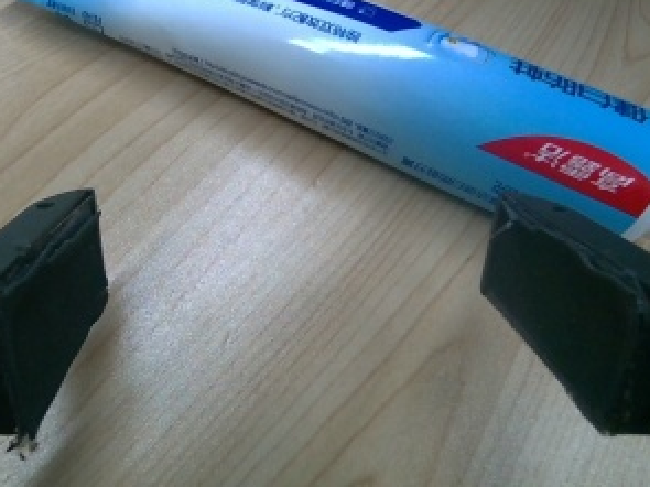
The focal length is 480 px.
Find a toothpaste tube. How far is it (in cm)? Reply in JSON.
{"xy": [463, 115], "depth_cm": 11.5}
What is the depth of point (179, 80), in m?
0.147
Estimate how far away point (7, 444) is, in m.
0.096
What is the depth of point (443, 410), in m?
0.111
